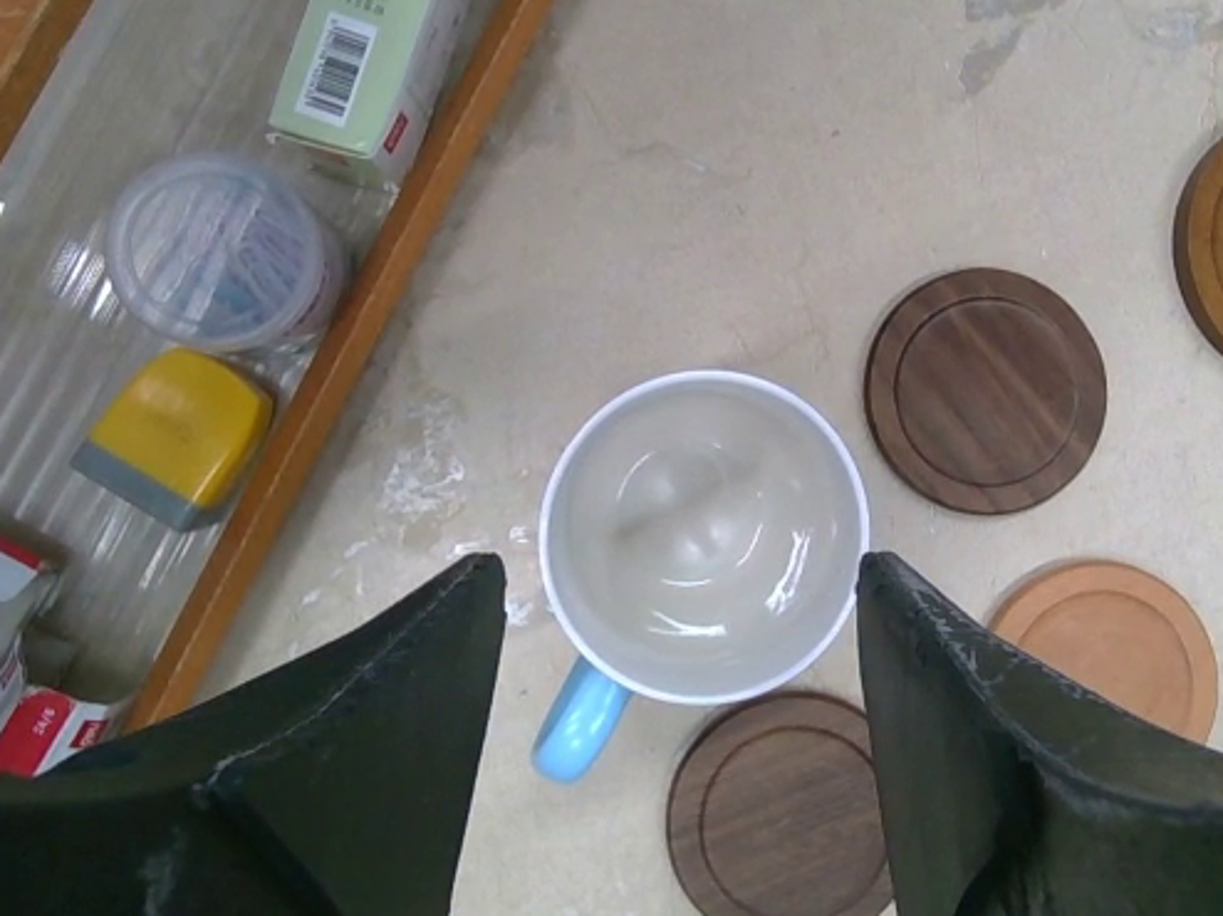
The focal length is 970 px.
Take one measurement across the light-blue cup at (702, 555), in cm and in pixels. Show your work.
Real size: about 8.2 cm
Opposite edges: (699, 705), (706, 373)
Size in pixels = sqrt((706 - 699)^2 + (705 - 373)^2) = 332 px
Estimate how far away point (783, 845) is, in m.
0.337
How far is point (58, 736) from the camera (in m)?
0.292
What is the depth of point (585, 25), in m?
0.355
